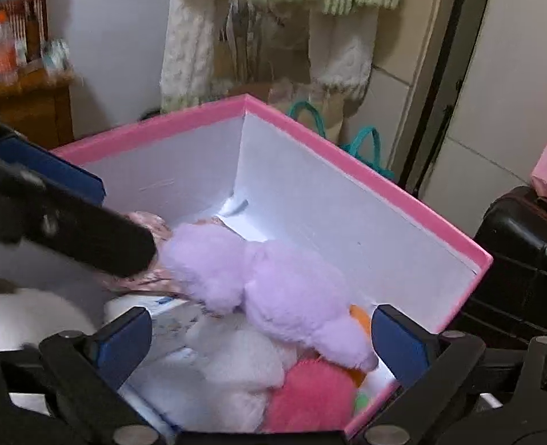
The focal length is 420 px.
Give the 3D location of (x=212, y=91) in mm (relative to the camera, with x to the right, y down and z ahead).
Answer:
(-143, -312, 982)

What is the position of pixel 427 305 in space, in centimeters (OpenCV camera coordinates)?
(9.5, 5.1, 24.7)

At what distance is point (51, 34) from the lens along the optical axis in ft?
3.73

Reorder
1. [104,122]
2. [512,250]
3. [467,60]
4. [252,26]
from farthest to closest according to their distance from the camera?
[104,122]
[252,26]
[467,60]
[512,250]

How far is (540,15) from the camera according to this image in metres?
0.66

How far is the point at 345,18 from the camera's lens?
39.78 inches

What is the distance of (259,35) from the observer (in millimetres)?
1330

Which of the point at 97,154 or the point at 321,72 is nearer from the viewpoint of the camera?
the point at 97,154

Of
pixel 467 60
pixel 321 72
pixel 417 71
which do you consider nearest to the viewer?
pixel 467 60

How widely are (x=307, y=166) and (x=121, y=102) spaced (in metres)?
1.36

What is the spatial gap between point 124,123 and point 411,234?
1471 millimetres

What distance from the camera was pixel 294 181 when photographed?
300 mm

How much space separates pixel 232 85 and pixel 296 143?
0.96 m

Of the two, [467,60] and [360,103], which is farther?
[360,103]

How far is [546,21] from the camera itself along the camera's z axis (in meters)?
0.66

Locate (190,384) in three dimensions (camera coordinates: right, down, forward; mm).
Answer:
(-48, 95, 234)

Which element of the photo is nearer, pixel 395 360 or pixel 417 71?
pixel 395 360

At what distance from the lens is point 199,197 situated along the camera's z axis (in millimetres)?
330

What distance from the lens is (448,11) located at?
950 mm

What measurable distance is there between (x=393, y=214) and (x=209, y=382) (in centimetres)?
14.1

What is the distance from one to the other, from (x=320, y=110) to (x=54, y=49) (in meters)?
0.75

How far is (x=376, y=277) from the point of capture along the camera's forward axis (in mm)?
272

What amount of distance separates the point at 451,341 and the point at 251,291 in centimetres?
12.0
